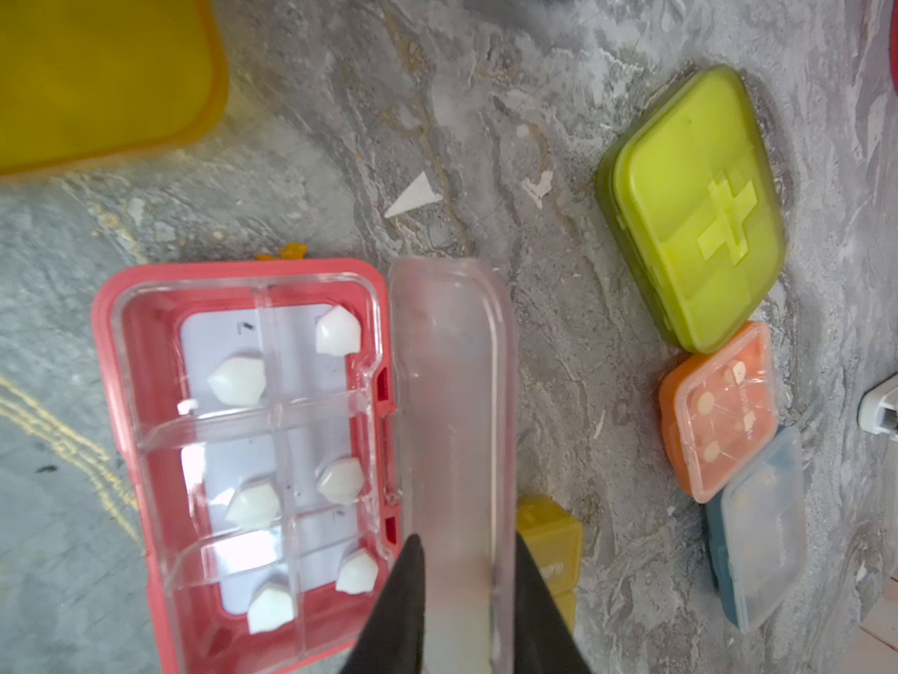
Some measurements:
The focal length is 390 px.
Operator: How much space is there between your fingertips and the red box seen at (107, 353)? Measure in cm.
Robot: 9.3
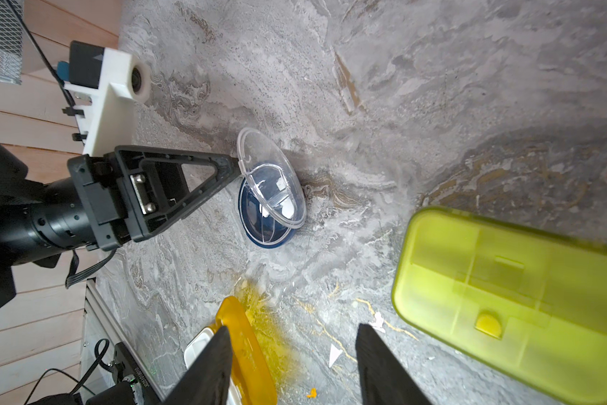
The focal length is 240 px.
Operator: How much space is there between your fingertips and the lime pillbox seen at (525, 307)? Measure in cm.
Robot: 11.1
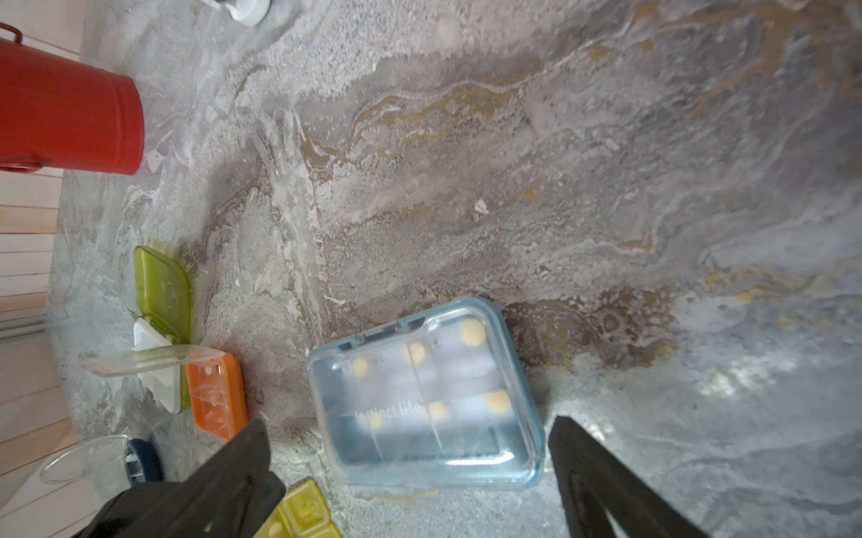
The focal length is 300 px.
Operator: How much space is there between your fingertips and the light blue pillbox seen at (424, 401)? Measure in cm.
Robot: 5.3
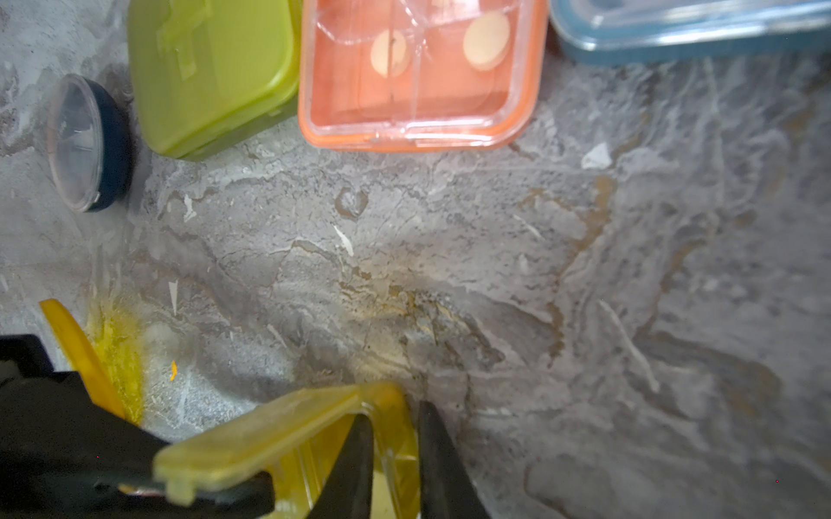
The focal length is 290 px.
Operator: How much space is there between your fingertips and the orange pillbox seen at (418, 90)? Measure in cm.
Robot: 9.4
